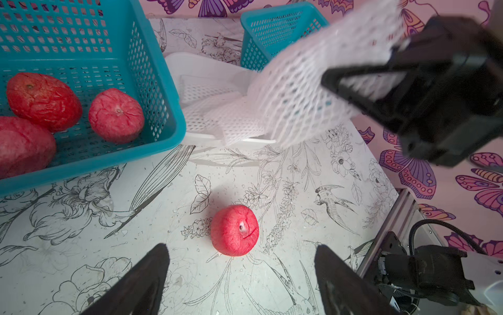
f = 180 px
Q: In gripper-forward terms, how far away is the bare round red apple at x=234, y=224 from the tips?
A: About 12.1 centimeters.
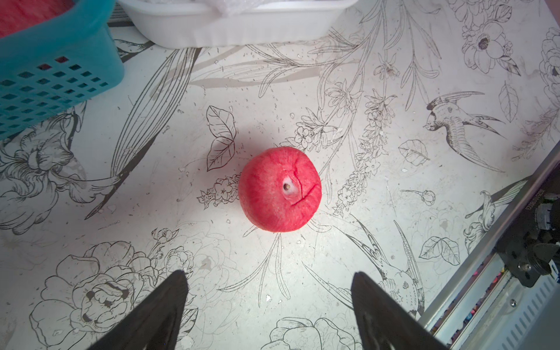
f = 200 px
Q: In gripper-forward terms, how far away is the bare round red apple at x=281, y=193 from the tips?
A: About 6.6 centimeters.
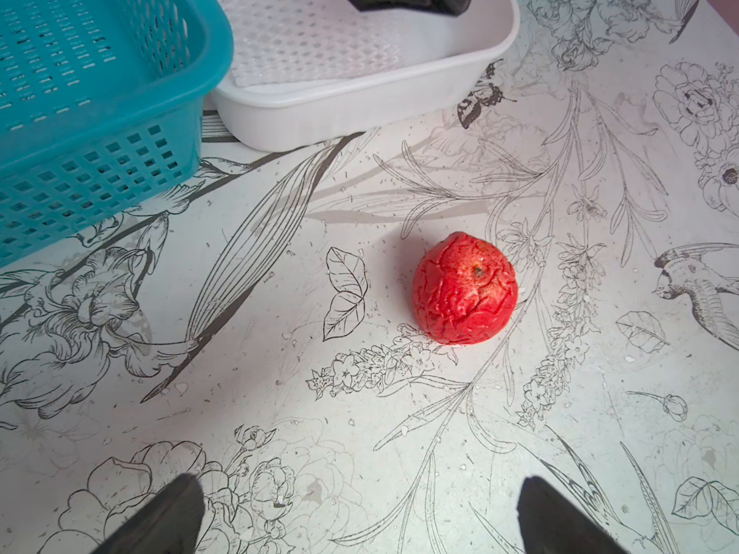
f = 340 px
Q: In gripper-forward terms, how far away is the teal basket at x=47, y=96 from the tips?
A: About 22.1 centimeters.
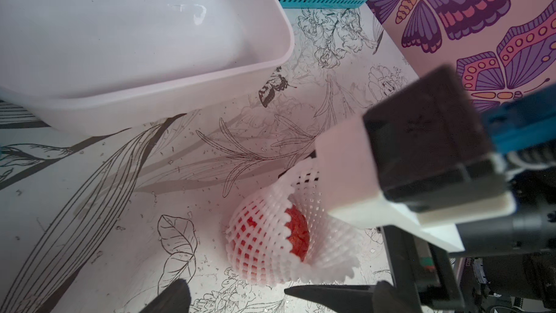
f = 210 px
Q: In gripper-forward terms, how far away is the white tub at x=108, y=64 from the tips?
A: About 15.6 centimeters.
